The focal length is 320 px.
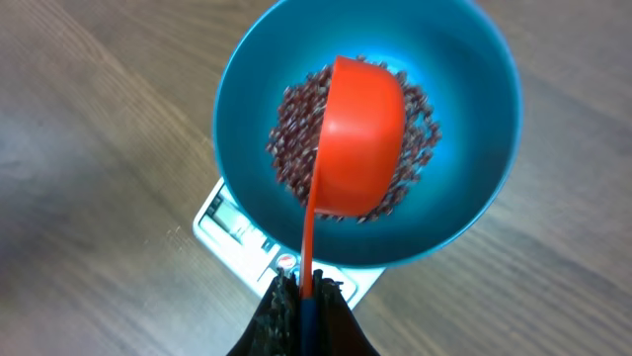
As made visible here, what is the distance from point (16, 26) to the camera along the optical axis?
1.259ft

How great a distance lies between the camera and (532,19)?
10.00 inches

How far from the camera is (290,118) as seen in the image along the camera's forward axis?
23.6 centimetres

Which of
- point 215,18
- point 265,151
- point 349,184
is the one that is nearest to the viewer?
point 349,184

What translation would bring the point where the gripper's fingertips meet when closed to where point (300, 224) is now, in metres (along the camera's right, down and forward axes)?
(-0.008, -0.003, 0.116)

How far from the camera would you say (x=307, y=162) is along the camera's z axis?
0.228 metres

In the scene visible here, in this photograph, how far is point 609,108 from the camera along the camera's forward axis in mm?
236

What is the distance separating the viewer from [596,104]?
0.238 meters

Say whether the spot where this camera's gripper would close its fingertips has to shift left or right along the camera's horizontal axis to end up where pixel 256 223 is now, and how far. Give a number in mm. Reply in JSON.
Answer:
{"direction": "left", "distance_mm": 32}

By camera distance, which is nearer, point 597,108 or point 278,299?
point 278,299

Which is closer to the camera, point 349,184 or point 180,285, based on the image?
point 349,184

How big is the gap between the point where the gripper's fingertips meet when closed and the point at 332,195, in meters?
0.033

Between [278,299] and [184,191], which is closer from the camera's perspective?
[278,299]

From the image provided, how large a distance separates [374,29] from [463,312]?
21.9 centimetres

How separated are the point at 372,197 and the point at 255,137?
0.134m

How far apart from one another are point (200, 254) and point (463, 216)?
9.11 inches

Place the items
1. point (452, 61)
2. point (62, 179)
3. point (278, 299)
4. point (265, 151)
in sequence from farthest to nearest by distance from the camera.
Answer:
point (62, 179) → point (265, 151) → point (452, 61) → point (278, 299)

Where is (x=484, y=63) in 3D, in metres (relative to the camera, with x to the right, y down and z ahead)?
(0.093, -0.061, 0.173)

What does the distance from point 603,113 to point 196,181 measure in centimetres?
33.9

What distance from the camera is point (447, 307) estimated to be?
24.6 centimetres

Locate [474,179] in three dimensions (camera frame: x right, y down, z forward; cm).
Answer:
(9.1, 0.2, 17.9)

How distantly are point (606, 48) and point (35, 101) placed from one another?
556 mm

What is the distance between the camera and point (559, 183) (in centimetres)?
23.8

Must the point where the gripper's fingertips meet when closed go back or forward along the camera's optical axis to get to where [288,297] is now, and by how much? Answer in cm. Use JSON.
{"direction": "back", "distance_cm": 1.9}

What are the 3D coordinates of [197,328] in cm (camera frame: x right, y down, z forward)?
(-10.6, 13.9, 29.1)

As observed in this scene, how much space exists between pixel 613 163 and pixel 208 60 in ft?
1.149

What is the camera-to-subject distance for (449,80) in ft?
0.685
